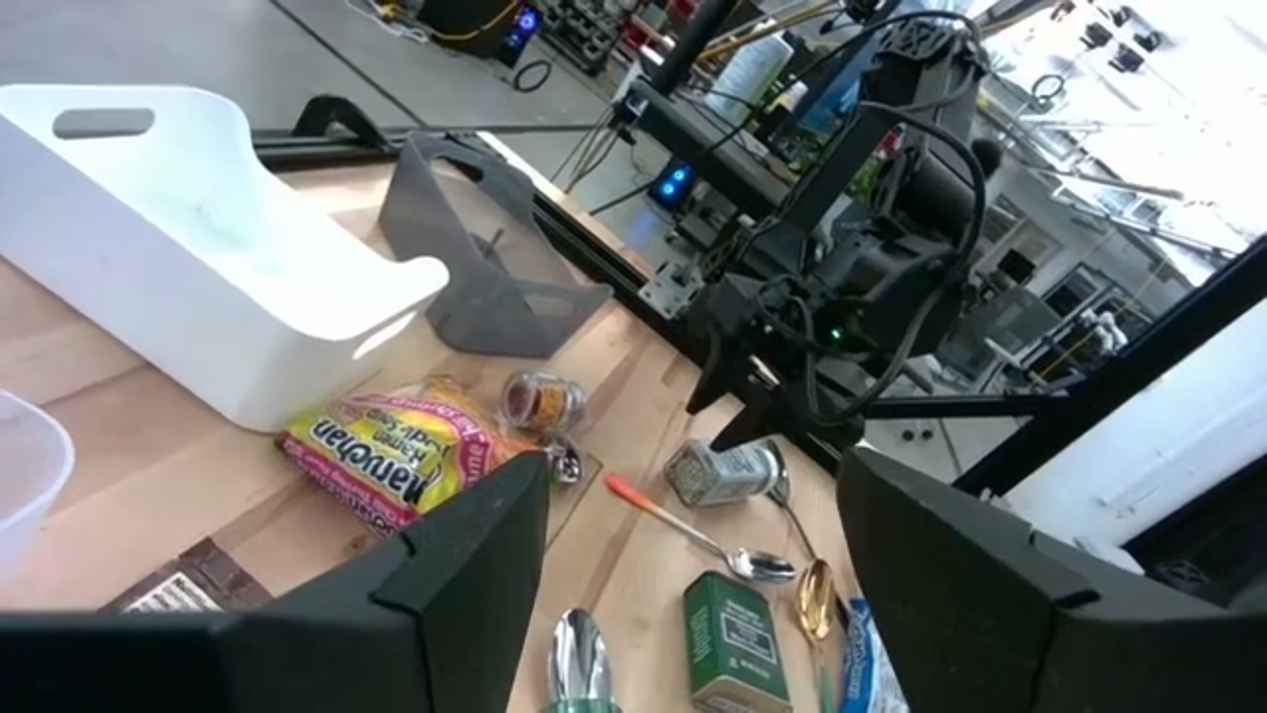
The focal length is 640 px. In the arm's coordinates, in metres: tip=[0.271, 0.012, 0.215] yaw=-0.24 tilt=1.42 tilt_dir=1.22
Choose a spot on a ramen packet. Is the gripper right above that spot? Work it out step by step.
Ramen packet: at (392, 448)
Spot straight below the gripper: below the image
Offset right in the image ~ -0.036 m
Offset up in the image ~ 0.170 m
Image right, in the arm's axes = (cos(yaw), sin(yaw)) = (cos(-0.24), sin(-0.24)) = (0.971, -0.238)
Image up, in the arm's axes = (-sin(yaw), cos(yaw)) = (0.238, 0.971)
Move = offset right * image right + offset up * image up = -0.036 * (0.971, -0.238) + 0.170 * (0.238, 0.971) = (0.006, 0.174) m
Target = tip + move = (0.271, 0.012) + (0.006, 0.174) = (0.277, 0.186) m
Distance to move = sqrt(0.006**2 + 0.174**2) = 0.174 m
Lined up (within 0.02 m)? 0.174 >= 0.02, so no
